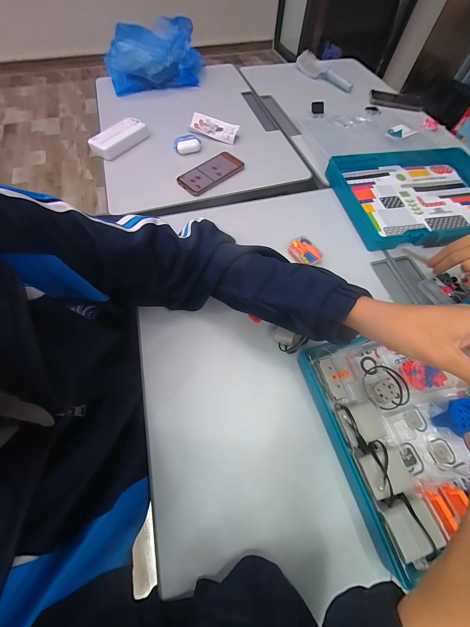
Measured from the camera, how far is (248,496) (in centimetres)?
29.6

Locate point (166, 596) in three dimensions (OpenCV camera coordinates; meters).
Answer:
(-0.074, 0.308, 0.246)

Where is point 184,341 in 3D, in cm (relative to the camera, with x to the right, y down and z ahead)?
(-8.6, 4.8, 38.4)

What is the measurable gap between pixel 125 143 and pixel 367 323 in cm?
71.9

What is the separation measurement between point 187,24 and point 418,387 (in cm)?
110.0

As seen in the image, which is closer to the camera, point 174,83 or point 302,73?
point 174,83

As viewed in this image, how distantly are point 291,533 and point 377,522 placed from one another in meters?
0.10

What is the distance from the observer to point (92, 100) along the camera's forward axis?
5.555 feet

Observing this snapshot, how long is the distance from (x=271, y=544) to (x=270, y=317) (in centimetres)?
27.0

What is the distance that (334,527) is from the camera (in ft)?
0.88

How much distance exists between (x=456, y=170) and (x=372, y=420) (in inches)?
28.17

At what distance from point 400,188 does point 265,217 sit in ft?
1.14

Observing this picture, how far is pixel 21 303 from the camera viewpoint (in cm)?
15.8

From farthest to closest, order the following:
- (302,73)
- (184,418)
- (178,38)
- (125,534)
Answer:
1. (302,73)
2. (178,38)
3. (184,418)
4. (125,534)

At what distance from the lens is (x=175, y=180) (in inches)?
21.03

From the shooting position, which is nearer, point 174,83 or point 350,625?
point 350,625

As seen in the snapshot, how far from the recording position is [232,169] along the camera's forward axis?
54.6 cm

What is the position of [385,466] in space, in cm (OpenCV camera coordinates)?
(17.7, 18.0, 26.5)

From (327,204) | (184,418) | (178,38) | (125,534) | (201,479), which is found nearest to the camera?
(125,534)

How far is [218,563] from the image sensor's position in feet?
0.86

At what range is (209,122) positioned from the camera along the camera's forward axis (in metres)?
0.61

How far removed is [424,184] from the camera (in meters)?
0.56

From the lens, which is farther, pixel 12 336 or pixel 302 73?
pixel 302 73
